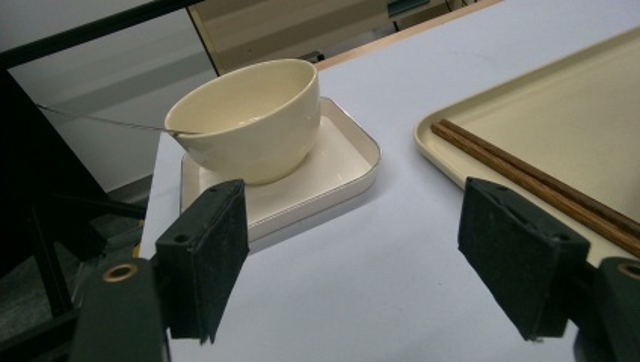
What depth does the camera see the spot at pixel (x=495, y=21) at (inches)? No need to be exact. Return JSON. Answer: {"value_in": 16}
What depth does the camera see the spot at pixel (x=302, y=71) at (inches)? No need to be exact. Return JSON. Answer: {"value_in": 11}
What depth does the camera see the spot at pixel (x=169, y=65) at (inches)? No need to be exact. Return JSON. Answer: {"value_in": 50}
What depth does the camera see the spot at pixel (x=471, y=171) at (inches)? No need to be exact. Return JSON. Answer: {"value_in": 8}
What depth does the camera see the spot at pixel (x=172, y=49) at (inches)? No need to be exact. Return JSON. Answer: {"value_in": 49}
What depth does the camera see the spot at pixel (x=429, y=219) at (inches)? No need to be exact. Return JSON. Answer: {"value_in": 8}
